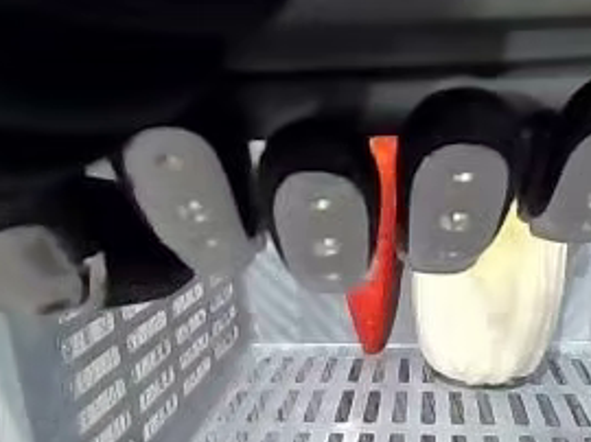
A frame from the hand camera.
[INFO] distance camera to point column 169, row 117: 0.076 metres
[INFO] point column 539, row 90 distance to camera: 0.077 metres
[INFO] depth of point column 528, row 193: 0.090 metres
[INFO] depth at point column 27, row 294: 0.097 metres
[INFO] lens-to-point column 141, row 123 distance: 0.074 metres
